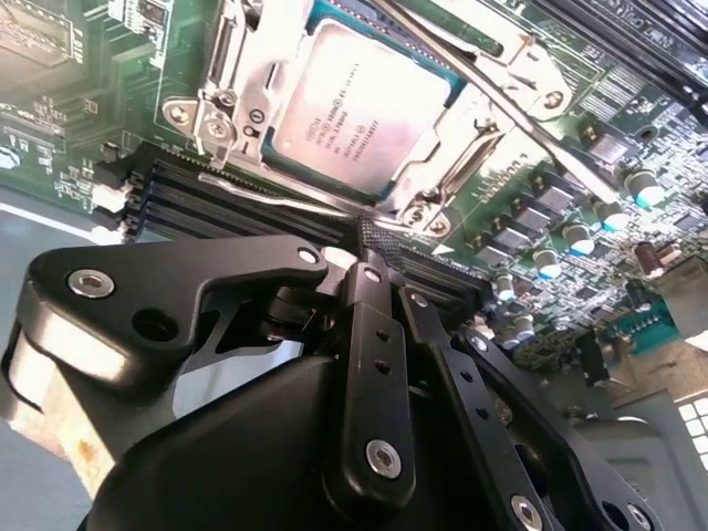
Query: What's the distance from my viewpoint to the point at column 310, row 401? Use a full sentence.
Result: The point at column 310, row 401 sits 76 millimetres from the camera.
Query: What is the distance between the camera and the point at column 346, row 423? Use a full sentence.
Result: The point at column 346, row 423 appears at a camera distance of 66 millimetres.
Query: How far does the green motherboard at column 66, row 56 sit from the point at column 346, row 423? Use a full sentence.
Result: The distance of the point at column 346, row 423 from the green motherboard at column 66, row 56 is about 127 millimetres.
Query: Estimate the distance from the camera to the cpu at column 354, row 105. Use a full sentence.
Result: The camera is separated from the cpu at column 354, row 105 by 118 millimetres.
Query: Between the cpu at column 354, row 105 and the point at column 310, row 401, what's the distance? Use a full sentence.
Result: The Euclidean distance from the cpu at column 354, row 105 to the point at column 310, row 401 measures 79 millimetres.
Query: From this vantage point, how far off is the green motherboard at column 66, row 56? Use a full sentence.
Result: The scene depth at the green motherboard at column 66, row 56 is 122 millimetres.
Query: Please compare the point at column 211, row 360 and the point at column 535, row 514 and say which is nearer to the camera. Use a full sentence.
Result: Of the point at column 211, row 360 and the point at column 535, row 514, the shallower in depth is the point at column 535, row 514.
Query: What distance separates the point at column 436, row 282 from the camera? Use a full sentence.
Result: In camera coordinates, the point at column 436, row 282 has a depth of 180 millimetres.
